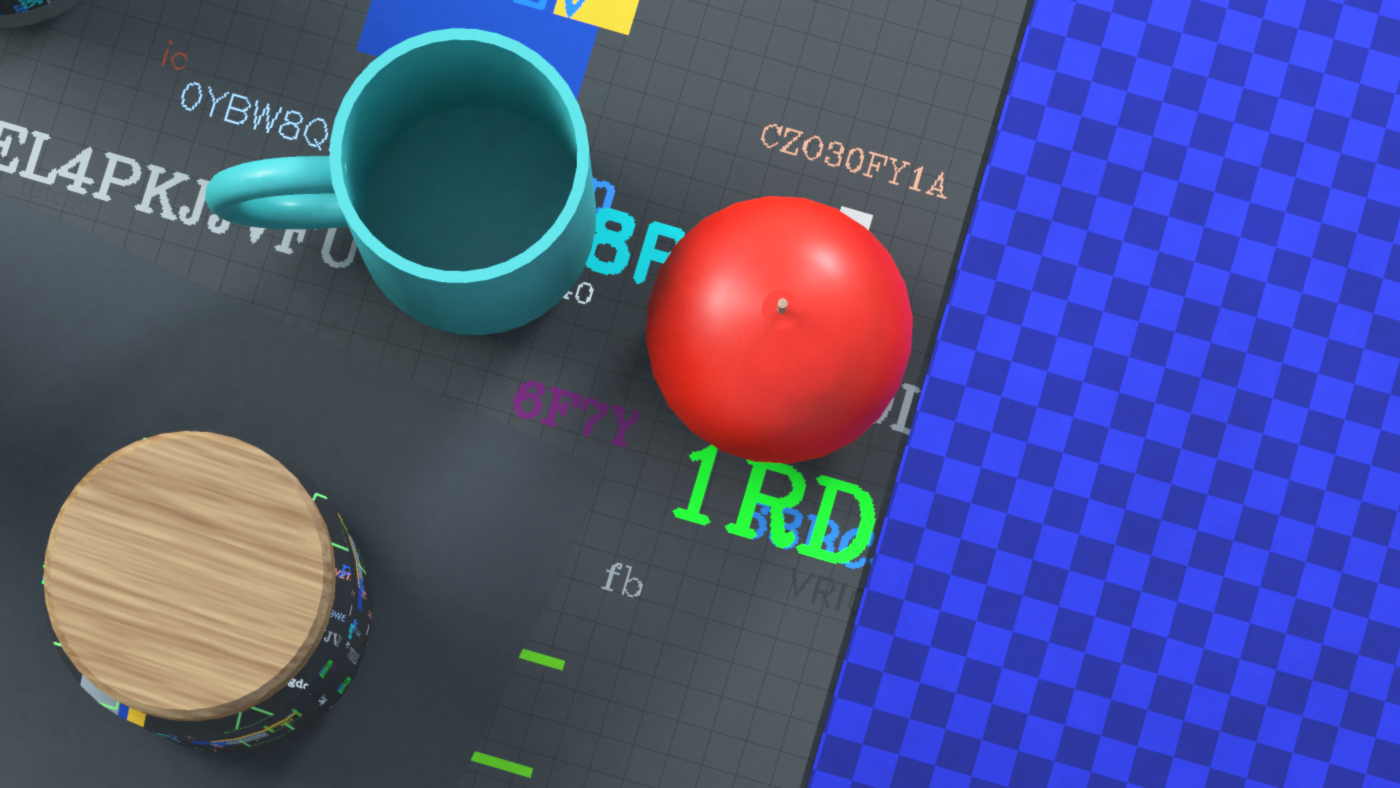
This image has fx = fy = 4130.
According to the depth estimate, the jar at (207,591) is 104.3 cm from the camera.
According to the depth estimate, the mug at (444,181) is 115.8 cm from the camera.
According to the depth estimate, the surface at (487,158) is 115.9 cm from the camera.
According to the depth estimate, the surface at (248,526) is 104.5 cm from the camera.
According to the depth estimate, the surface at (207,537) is 104.5 cm from the camera.
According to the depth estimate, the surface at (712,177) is 116.3 cm from the camera.
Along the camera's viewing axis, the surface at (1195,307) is 209.0 cm out.
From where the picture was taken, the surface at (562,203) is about 115.7 cm away.
